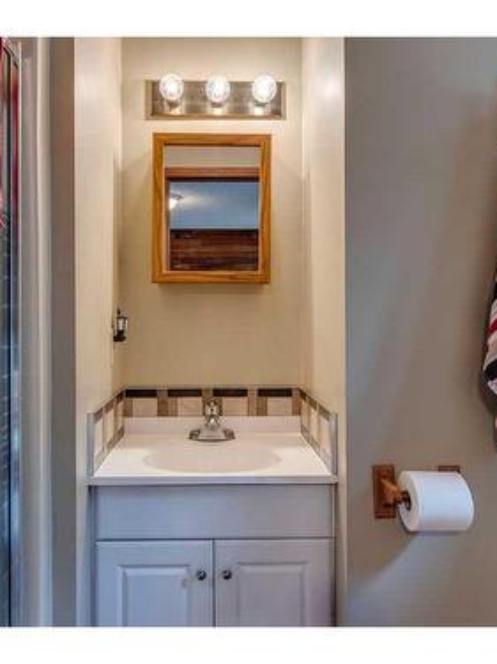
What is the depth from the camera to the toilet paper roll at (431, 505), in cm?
104.5
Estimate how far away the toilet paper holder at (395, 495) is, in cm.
114.4
